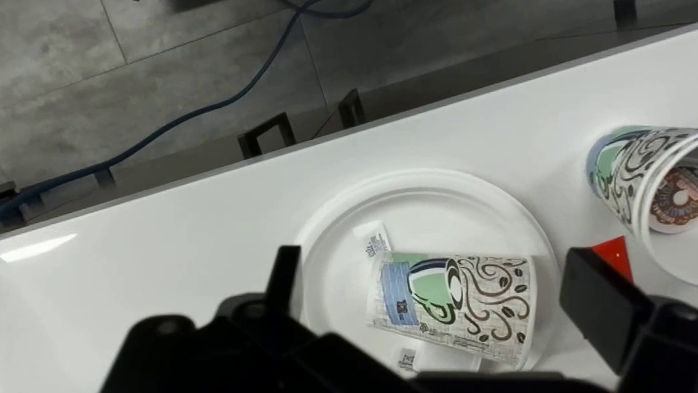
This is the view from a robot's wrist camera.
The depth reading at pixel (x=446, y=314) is 33.9 cm.
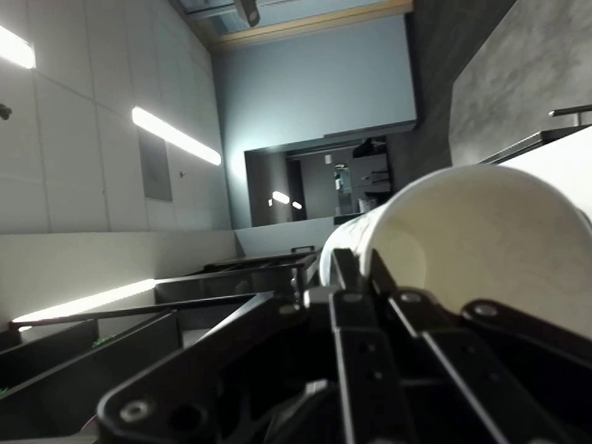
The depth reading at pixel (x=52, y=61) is 230.5 cm.
